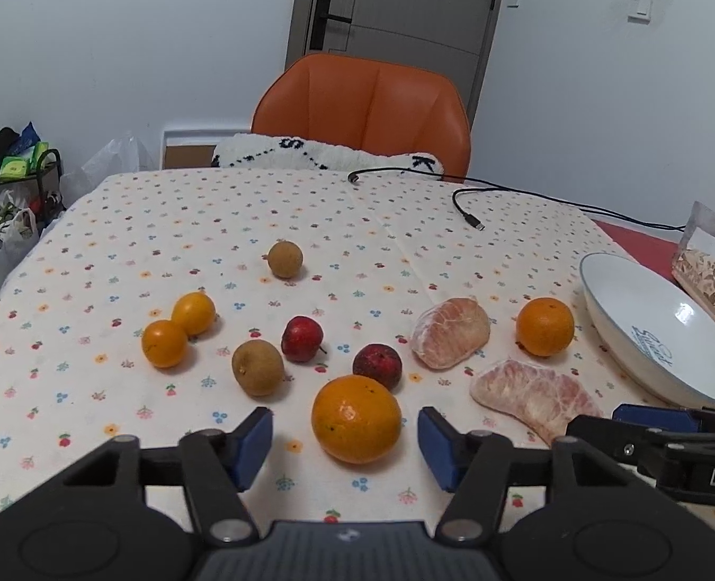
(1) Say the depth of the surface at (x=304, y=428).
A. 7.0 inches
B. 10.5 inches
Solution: A
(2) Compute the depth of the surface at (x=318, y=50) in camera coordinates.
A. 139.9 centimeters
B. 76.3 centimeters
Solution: A
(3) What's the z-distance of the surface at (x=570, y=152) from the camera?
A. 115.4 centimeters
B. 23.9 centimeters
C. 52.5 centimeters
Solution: A
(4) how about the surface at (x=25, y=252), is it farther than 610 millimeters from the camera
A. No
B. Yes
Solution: B
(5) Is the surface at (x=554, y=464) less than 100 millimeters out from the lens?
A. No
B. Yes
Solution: B
